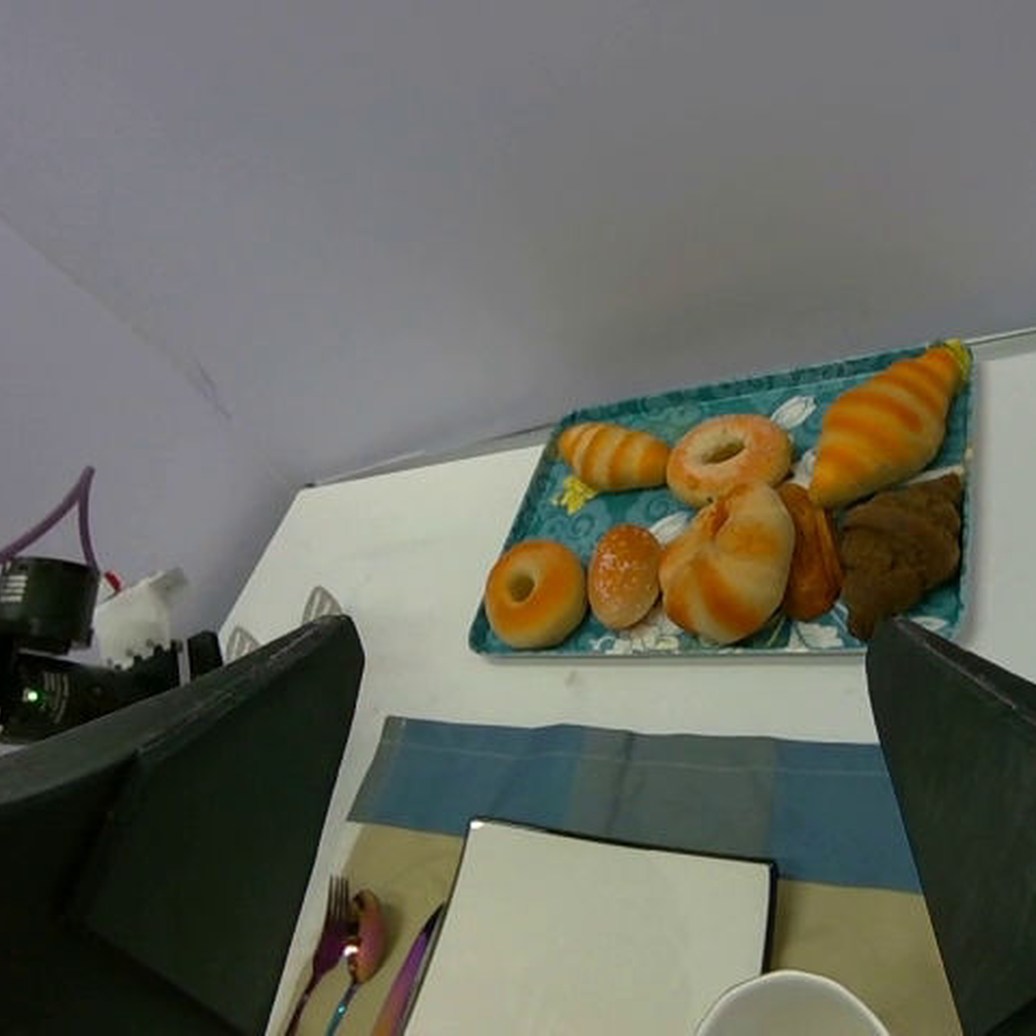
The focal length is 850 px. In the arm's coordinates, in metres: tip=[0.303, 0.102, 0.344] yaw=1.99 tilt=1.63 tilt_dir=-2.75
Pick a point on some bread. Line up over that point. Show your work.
Bread: at (724, 573)
Spot straight below the gripper: below the picture
Gap right in the picture ≈ -0.072 m
Gap up in the picture ≈ 0.254 m
Picture right, in the arm's axes = (cos(yaw), sin(yaw)) = (cos(1.99), sin(1.99)) = (-0.407, 0.913)
Picture up, in the arm's axes = (-sin(yaw), cos(yaw)) = (-0.913, -0.407)
Move = gap right · picture right + gap up · picture up = -0.072 · (-0.407, 0.913) + 0.254 · (-0.913, -0.407) = (-0.203, -0.169) m
New position = tip + move = (0.303, 0.102) + (-0.203, -0.169) = (0.100, -0.067) m
Length of the move = √((-0.203)² + (-0.169)²) = 0.264 m
Lined up before moving (within 0.02 m)? 0.264 ≥ 0.02, so no
